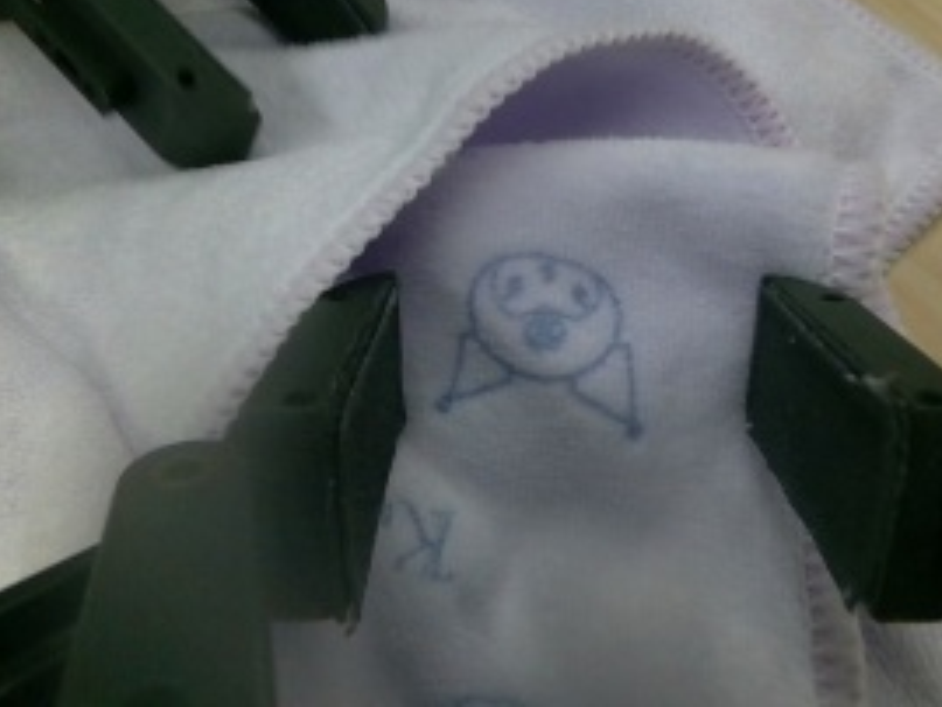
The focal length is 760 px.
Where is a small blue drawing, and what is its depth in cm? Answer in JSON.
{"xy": [544, 337], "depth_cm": 9.4}
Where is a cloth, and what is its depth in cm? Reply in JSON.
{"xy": [607, 533], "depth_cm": 9.2}
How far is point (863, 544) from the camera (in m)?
0.071
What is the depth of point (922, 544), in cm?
6.7
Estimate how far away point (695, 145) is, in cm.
9.6
